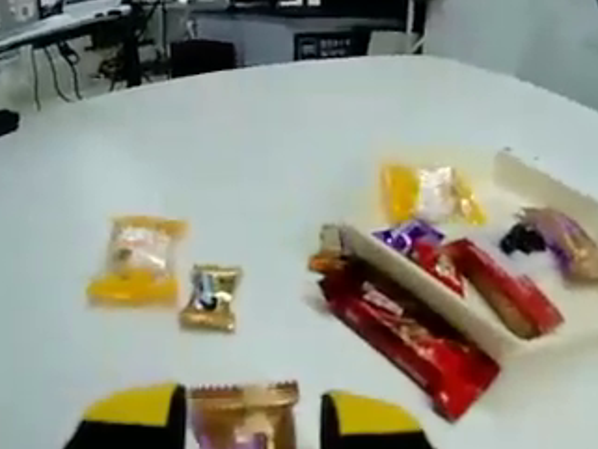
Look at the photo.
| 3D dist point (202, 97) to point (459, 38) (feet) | 7.4 |
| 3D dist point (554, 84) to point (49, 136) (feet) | 8.1 |
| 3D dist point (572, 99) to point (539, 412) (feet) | 7.9 |
